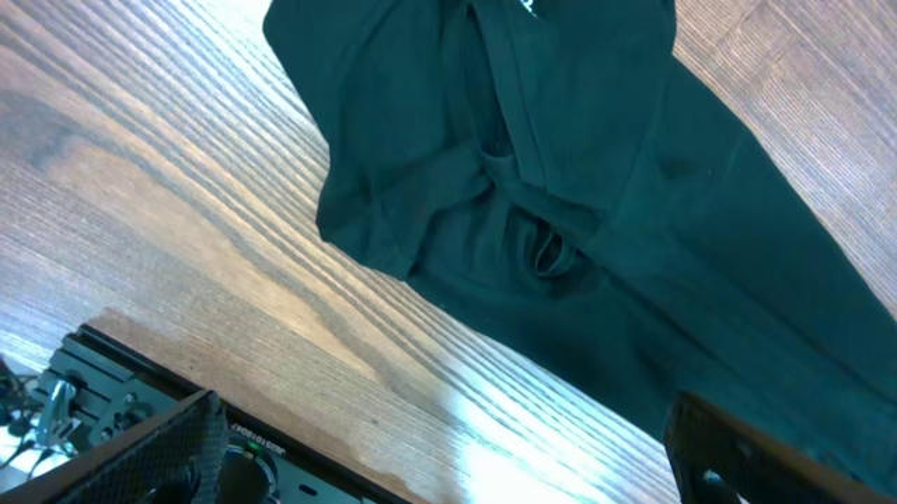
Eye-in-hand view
left or right for the dark cloth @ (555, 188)
Answer:
Right
Along the gripper's forward direction, how far do the fingertips have left to the dark cloth?
Answer:
189 millimetres
